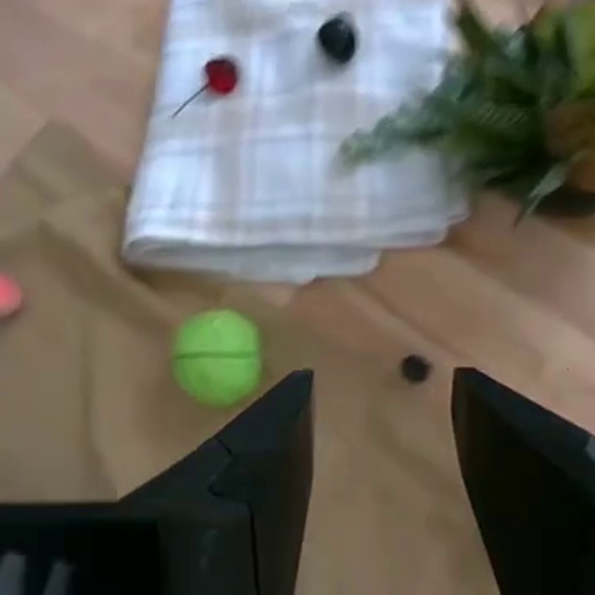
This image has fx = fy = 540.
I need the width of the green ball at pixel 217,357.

4.7 cm

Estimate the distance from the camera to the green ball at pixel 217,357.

28.4 cm

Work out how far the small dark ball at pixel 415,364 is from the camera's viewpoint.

29.1 cm

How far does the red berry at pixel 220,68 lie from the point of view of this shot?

34.1 cm

